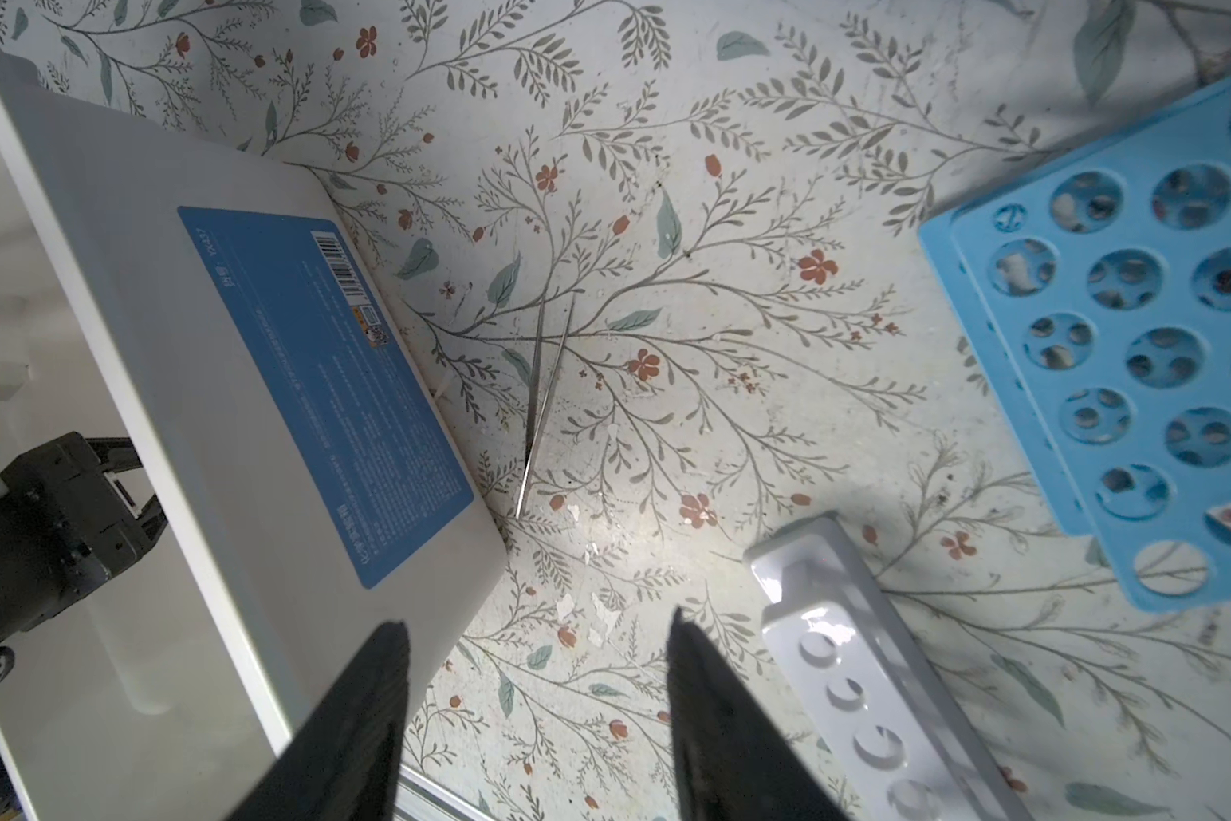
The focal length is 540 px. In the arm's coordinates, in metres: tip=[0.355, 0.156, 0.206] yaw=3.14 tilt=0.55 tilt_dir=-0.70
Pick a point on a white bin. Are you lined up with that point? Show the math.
White bin: pixel (111, 274)
Going straight down, the gripper lands at: (697, 404)
Gap right in the image ≈ -0.174 m
Gap up in the image ≈ 0.062 m
Image right, in the arm's axes = (cos(yaw), sin(yaw)) = (cos(3.14), sin(3.14)) = (-1.000, 0.002)
Image up, in the arm's axes = (-sin(yaw), cos(yaw)) = (-0.002, -1.000)
Move = gap right * image right + gap up * image up = -0.174 * (-1.000, 0.002) + 0.062 * (-0.002, -1.000) = (0.174, -0.062) m
Target = tip + move = (0.355, 0.156) + (0.174, -0.062) = (0.529, 0.094) m
Length of the move = sqrt(0.174^2 + (-0.062)^2) = 0.185 m
Lined up (within 0.02 m)? 0.185 >= 0.02, so no
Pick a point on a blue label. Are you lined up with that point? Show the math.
Blue label: pixel (286, 271)
Going straight down, the gripper lands at: (697, 404)
Gap right in the image ≈ -0.188 m
Gap up in the image ≈ 0.063 m
Image right, in the arm's axes = (cos(yaw), sin(yaw)) = (cos(3.14), sin(3.14)) = (-1.000, 0.002)
Image up, in the arm's axes = (-sin(yaw), cos(yaw)) = (-0.002, -1.000)
Move = gap right * image right + gap up * image up = -0.188 * (-1.000, 0.002) + 0.063 * (-0.002, -1.000) = (0.188, -0.063) m
Target = tip + move = (0.355, 0.156) + (0.188, -0.063) = (0.543, 0.093) m
Length of the move = sqrt(0.188^2 + (-0.063)^2) = 0.198 m
Lined up (within 0.02 m)? 0.198 >= 0.02, so no
